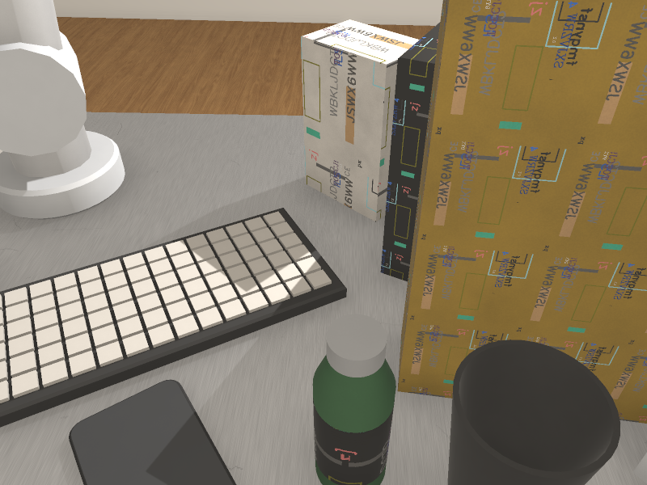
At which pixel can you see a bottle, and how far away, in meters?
(353, 403), 0.272 meters

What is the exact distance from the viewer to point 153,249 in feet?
1.595

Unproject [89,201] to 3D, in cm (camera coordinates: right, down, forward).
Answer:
(-24.0, -4.2, 55.6)

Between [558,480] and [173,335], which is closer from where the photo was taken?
[558,480]

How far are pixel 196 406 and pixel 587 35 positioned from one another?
32.2 cm

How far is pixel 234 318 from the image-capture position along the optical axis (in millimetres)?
425

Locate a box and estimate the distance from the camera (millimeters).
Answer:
[350, 111], 494 millimeters

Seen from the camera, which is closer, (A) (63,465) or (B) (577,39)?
(B) (577,39)

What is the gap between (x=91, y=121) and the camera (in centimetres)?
71.6

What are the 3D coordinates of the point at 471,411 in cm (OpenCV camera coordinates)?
(8.3, 9.5, 30.5)

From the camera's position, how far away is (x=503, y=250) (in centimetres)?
29.4

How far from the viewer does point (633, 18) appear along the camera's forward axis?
8.39 inches

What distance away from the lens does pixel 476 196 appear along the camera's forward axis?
0.275 m

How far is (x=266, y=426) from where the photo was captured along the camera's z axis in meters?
0.368

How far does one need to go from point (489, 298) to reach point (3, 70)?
1.427 feet

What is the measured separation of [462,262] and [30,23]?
0.419 meters

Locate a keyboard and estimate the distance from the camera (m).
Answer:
[154,309], 0.432 m

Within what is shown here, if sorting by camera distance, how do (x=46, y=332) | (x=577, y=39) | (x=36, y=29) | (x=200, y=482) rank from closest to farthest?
(x=577, y=39) < (x=200, y=482) < (x=46, y=332) < (x=36, y=29)

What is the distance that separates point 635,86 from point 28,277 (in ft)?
1.572

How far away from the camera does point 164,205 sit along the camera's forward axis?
56.7cm
